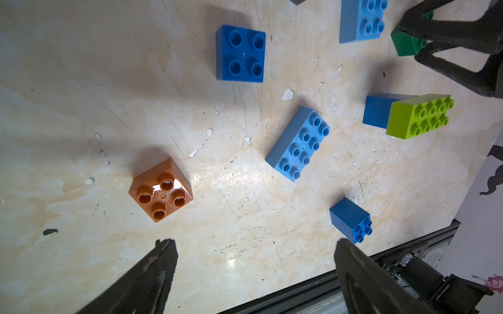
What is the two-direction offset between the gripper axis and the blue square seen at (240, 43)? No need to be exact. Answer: 1 centimeter to the left, 9 centimeters up
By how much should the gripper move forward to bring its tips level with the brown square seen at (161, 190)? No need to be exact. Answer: 4 centimeters
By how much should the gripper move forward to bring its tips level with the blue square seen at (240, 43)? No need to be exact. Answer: 7 centimeters
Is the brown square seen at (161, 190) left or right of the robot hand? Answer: Left
